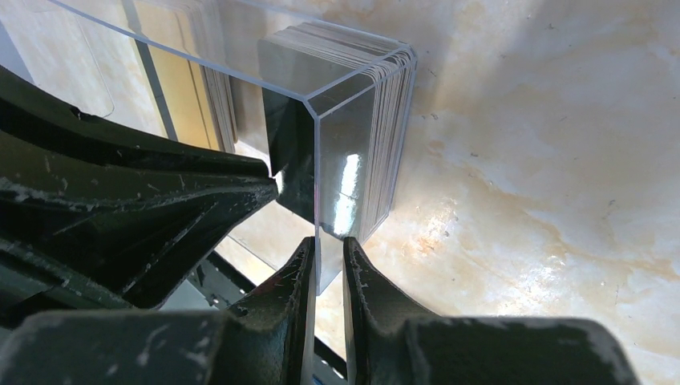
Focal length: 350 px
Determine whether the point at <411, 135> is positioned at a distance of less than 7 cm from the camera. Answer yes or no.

No

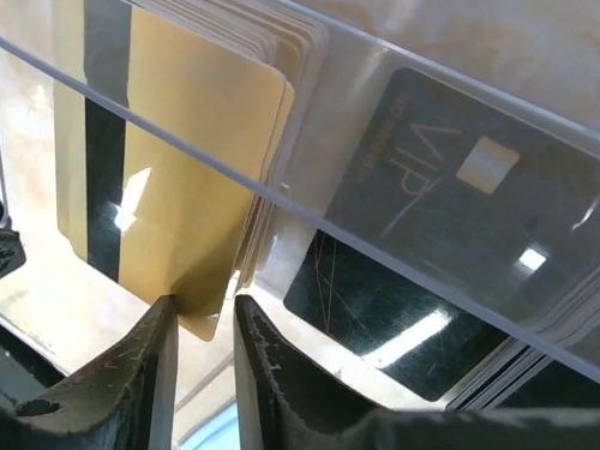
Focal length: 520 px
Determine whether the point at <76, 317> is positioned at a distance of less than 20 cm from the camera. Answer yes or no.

No

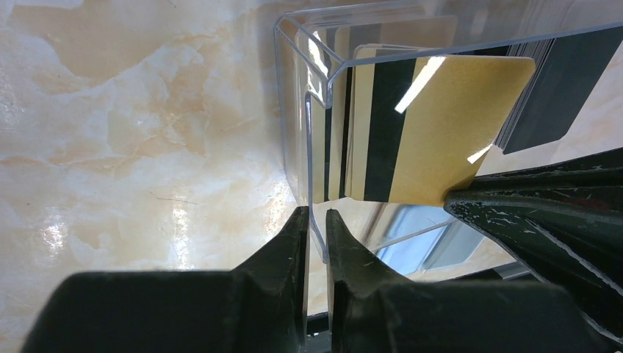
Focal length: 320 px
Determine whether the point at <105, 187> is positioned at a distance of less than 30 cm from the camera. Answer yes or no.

Yes

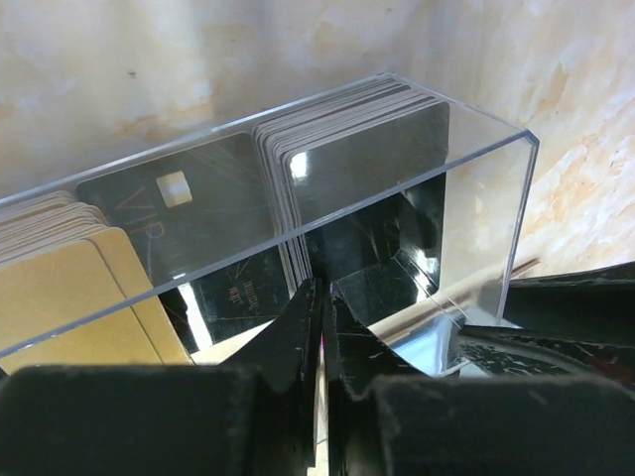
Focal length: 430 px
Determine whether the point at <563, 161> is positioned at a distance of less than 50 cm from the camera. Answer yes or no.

Yes

